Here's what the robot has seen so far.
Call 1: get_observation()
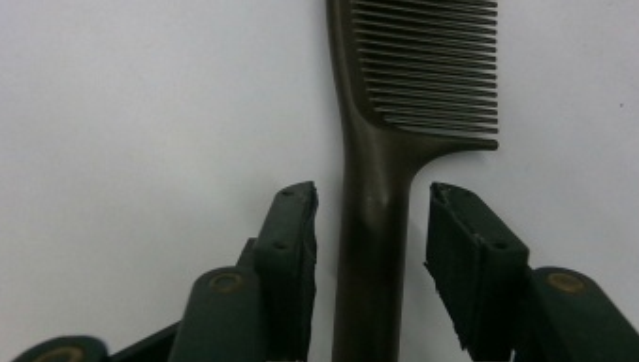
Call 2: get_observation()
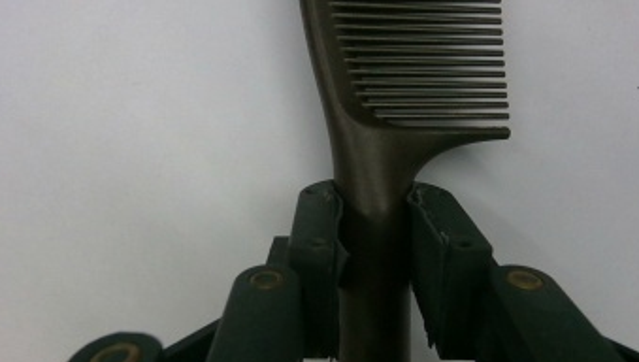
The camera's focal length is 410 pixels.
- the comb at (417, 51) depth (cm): 8.8
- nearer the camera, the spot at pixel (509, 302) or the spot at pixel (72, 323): spot at pixel (509, 302)
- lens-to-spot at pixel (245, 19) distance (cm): 11.9
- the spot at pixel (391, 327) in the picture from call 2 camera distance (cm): 8.6
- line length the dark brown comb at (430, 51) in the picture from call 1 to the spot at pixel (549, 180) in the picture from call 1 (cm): 6.2
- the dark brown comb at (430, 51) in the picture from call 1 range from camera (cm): 9.8
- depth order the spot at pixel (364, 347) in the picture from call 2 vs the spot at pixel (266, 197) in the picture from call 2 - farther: spot at pixel (266, 197) in the picture from call 2
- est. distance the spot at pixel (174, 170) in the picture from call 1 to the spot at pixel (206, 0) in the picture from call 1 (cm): 4.9
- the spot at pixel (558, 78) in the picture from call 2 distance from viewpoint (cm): 11.7
